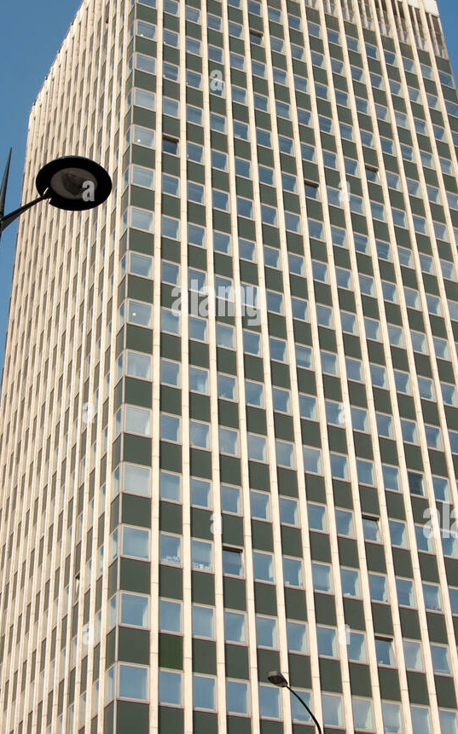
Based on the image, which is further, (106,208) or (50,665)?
(106,208)

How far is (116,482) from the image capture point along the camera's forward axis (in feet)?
165

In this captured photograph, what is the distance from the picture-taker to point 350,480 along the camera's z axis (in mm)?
57113

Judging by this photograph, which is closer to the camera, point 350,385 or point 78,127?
point 350,385

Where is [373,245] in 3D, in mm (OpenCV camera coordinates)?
(9586, -8074, 68815)

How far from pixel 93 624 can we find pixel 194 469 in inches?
352

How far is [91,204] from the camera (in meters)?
14.4

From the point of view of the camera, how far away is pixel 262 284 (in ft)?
202

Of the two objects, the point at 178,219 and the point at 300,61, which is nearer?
the point at 178,219

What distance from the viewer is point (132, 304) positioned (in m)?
55.8

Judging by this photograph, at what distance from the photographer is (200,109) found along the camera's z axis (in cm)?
6692

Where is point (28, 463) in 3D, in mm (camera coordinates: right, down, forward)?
(-13031, 6256, 67712)

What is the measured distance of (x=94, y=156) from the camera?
68.5m

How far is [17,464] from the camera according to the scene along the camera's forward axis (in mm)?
70581

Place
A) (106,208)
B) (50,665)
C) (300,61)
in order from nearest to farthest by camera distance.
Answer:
(50,665)
(106,208)
(300,61)

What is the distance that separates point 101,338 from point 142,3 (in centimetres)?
2582

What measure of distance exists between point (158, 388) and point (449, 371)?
21347mm

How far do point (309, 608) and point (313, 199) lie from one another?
1113 inches

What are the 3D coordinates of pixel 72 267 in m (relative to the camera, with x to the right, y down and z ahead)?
(-10.32, -6.56, 68.19)

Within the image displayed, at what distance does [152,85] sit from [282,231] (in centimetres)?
1264

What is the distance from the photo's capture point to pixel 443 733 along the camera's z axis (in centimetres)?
5114

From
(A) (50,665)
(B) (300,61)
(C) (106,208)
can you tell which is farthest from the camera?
(B) (300,61)

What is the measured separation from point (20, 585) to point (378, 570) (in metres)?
22.4
